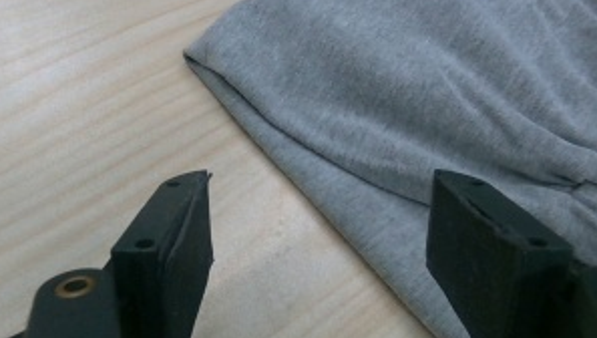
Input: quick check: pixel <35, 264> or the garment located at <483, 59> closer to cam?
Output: Pixel <35, 264>.
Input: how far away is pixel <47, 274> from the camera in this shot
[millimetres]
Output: ~126 millimetres.
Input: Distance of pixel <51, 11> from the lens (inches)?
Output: ~7.3 inches.
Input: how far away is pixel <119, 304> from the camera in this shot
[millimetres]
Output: ~69 millimetres.
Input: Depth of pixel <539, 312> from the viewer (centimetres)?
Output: ~7.2 centimetres.
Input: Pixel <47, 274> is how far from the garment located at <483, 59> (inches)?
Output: ~6.3 inches.
